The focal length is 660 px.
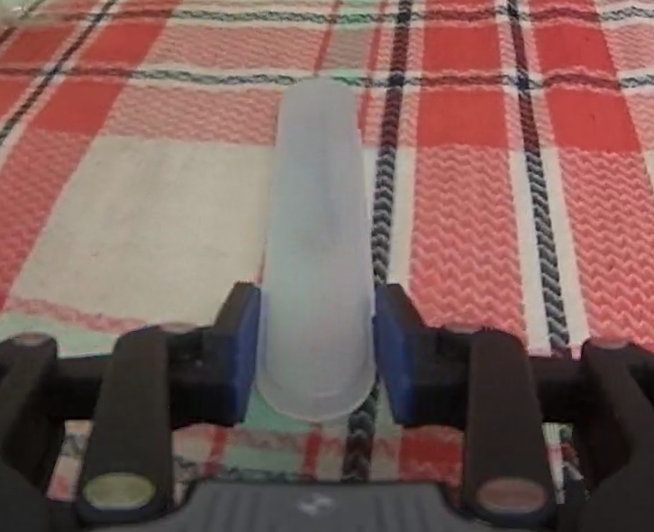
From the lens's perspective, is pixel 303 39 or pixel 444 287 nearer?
pixel 444 287

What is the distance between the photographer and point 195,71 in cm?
27.1

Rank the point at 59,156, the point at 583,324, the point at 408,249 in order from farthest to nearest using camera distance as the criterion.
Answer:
the point at 59,156 → the point at 408,249 → the point at 583,324

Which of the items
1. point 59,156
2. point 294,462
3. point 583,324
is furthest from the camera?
point 59,156

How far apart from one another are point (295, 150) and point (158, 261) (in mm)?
55

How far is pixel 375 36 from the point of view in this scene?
27.9 cm

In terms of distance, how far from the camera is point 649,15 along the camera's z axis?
268mm

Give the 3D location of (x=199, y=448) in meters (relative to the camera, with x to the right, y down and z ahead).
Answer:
(-0.030, 0.045, 0.156)

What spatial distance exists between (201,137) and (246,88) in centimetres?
3.3

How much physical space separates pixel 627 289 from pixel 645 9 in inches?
6.49

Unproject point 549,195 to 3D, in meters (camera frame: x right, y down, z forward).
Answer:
(0.072, -0.021, 0.209)

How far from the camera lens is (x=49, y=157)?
9.38 inches

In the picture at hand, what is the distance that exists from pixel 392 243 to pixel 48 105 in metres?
0.163

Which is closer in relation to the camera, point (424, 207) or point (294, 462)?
point (294, 462)

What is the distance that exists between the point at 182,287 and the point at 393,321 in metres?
0.094

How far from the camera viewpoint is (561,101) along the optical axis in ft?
0.780

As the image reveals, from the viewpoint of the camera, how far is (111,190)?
0.225 meters

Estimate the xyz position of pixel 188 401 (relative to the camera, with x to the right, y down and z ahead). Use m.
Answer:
(-0.020, 0.020, 0.095)

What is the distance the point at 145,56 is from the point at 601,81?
0.197 metres

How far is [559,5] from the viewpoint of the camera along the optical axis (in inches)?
11.01

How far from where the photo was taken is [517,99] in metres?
0.242

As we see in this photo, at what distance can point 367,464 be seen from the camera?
151 millimetres

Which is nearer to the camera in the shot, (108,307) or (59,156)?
(108,307)
